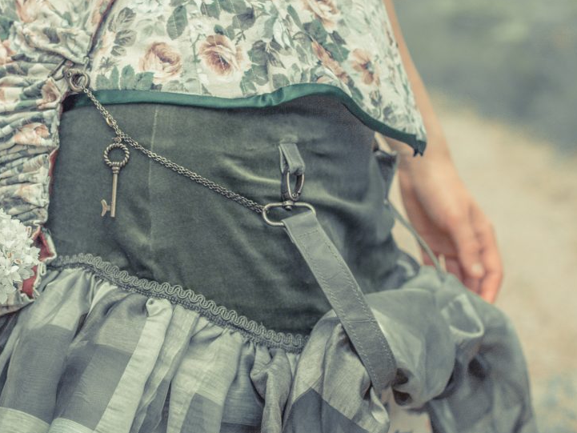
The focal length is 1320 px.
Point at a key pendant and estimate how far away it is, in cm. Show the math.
Location: (114, 172)
Opposite edges: (110, 215), (118, 138)
Apparent span = √((118 − 110)² + (215 − 138)²) = 77 px
True span ≈ 7.9 cm
Depth = focal length × true span ÷ apparent span = 1320 × 7.9 ÷ 77 = 135.4 cm
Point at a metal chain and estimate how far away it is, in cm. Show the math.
Location: (82, 86)
Opposite edges: (64, 73), (262, 214)
Apparent span = √((262 − 64)² + (214 − 73)²) = 243 px
True span ≈ 24.4 cm
Depth = focal length × true span ÷ apparent span = 1320 × 24.4 ÷ 243 = 132.5 cm
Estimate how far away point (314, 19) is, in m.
1.353
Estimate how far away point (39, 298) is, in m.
1.338
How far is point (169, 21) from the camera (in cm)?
132.8
